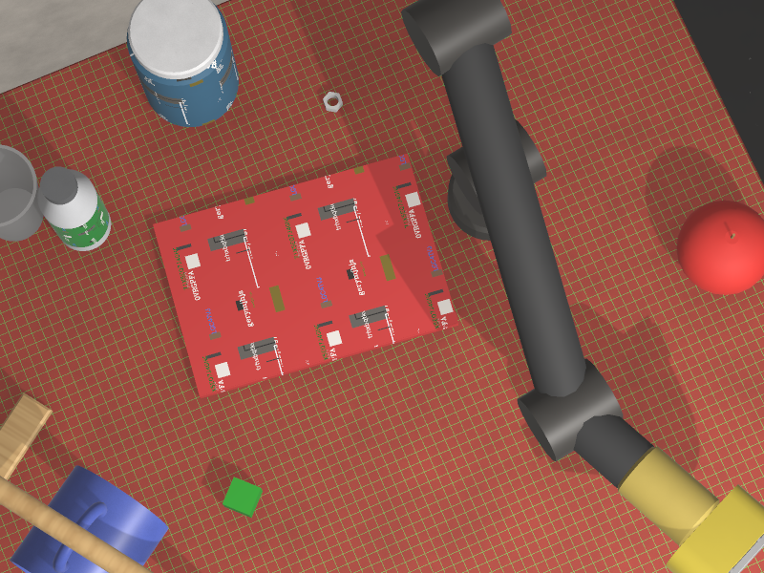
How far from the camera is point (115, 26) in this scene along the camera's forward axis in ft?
7.303

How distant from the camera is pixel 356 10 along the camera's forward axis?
1.834 metres

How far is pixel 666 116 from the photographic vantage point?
1.811 m

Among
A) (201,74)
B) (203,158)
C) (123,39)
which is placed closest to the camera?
(201,74)

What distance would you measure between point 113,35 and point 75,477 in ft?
2.722

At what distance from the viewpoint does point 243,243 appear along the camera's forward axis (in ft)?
5.829

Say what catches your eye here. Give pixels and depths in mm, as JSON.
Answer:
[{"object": "bottle", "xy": [74, 208], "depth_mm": 1675}, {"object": "jar", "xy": [183, 59], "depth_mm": 1668}]

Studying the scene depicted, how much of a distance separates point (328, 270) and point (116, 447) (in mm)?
247

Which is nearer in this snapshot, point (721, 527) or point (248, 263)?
point (721, 527)

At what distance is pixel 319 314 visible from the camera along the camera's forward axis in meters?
1.763

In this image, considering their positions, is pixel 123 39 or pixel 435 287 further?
pixel 123 39

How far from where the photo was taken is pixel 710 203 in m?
1.736

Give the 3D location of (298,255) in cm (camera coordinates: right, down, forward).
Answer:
(-7.6, -2.8, 177.4)

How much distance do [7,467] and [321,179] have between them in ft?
1.253

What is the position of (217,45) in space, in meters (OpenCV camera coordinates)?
(-0.140, -0.206, 1.672)

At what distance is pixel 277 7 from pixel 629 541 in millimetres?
590

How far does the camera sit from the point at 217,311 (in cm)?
176.4

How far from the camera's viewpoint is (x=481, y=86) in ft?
4.957
